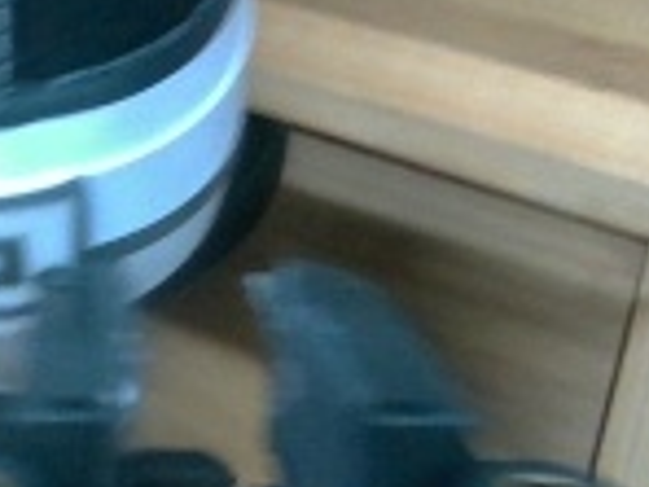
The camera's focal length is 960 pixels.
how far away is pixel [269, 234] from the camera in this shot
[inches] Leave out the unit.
15.8

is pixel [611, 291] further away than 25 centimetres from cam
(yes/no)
Yes.

